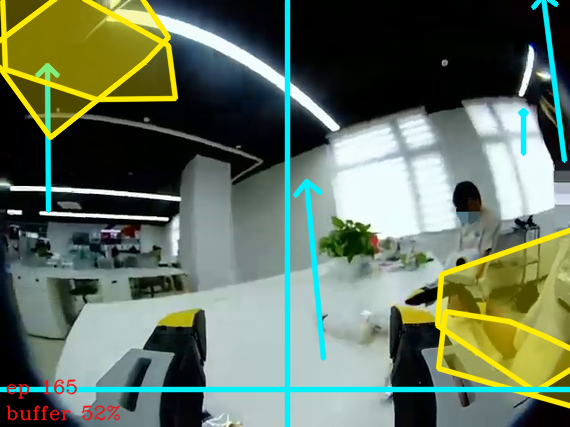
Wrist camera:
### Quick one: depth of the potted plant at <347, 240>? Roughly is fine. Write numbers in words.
one hundred seven centimetres

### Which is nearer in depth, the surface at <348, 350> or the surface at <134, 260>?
the surface at <348, 350>

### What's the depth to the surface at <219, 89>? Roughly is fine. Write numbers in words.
one hundred sixty-eight centimetres

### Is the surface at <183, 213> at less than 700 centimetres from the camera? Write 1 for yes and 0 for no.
1

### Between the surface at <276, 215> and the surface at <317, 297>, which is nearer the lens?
the surface at <317, 297>

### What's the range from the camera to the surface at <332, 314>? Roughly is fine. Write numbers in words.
forty-three centimetres

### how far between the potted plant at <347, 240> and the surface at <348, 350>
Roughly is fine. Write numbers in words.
eighty-one centimetres

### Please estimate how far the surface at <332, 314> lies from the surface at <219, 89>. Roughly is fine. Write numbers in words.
two hundred forty-three centimetres

